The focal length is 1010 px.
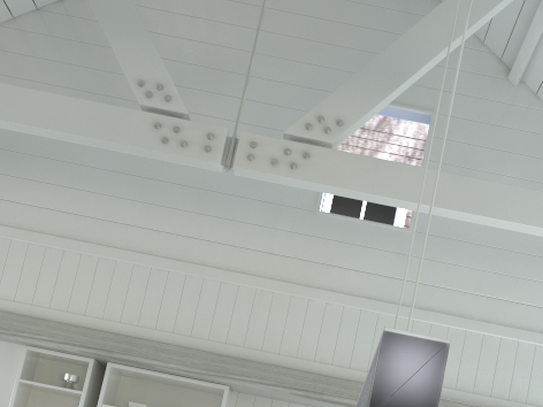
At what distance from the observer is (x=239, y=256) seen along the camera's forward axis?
784 cm

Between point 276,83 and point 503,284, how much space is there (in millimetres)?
2383

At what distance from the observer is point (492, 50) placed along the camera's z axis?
8.28m

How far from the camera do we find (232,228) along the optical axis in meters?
7.91

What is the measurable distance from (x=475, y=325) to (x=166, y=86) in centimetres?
318

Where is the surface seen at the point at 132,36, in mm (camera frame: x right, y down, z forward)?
(-753, -897, 5876)

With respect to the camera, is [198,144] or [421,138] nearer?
[198,144]

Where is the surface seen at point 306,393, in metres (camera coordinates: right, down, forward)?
(0.25, 1.40, 7.40)

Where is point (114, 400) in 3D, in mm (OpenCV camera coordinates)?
(-1246, 1549, 7975)

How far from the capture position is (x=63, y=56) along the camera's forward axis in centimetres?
841

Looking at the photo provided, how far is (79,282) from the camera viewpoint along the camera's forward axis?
7828mm

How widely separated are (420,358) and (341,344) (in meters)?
4.71

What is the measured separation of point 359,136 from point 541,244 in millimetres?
4306

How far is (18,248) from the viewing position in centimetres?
793

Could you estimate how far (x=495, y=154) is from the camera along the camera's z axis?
804cm

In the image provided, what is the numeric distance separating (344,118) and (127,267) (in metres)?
2.80

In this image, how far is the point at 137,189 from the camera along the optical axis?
8043 millimetres

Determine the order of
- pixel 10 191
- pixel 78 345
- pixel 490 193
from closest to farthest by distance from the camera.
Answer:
pixel 490 193, pixel 78 345, pixel 10 191

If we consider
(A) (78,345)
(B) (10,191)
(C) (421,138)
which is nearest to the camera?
(A) (78,345)

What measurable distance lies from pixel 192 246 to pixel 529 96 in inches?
115

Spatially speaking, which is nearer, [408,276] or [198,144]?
[198,144]

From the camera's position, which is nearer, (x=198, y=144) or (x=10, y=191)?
(x=198, y=144)

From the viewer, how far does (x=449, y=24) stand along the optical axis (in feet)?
19.2
